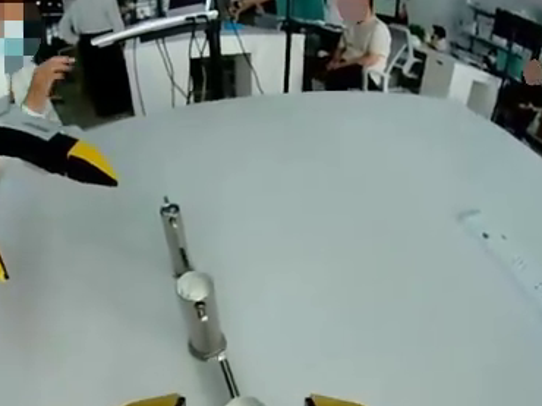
the surface at 441,153 camera depth - 47.3 centimetres
the surface at 454,76 depth value - 267.1 centimetres
the surface at 448,223 or the surface at 248,307 in front - the surface at 248,307
more distant of the surface at 431,63 / the surface at 372,242 - the surface at 431,63
